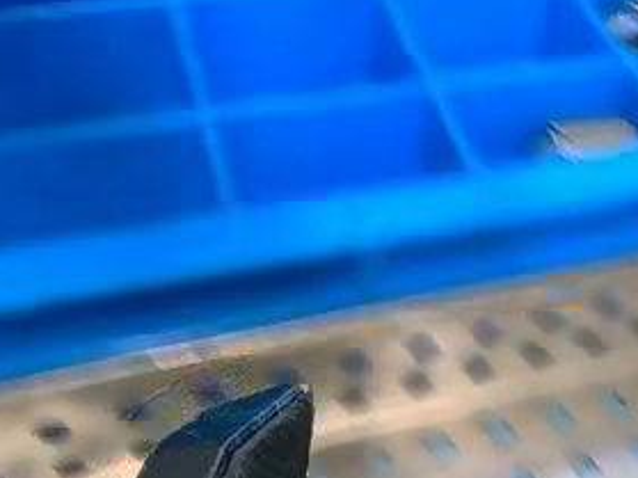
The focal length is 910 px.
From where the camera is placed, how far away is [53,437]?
0.174 m

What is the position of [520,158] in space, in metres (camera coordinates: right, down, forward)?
(0.056, -0.022, 0.245)

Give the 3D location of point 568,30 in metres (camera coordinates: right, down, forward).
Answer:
(0.073, -0.061, 0.262)

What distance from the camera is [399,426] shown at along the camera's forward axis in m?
0.202

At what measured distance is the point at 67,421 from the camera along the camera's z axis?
173 mm

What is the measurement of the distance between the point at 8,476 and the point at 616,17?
0.205 metres

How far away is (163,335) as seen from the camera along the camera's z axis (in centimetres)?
17.0

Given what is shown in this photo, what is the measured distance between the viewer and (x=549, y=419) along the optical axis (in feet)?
0.673

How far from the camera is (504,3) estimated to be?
0.889 feet

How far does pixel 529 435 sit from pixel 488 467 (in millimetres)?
14

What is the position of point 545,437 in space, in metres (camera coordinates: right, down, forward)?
(0.052, 0.046, 0.202)

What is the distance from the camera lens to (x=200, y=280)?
159 mm

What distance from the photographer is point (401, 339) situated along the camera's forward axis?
185 millimetres

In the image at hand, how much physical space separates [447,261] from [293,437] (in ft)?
0.314

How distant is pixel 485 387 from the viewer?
0.204m

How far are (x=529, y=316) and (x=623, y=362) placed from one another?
1.54 inches
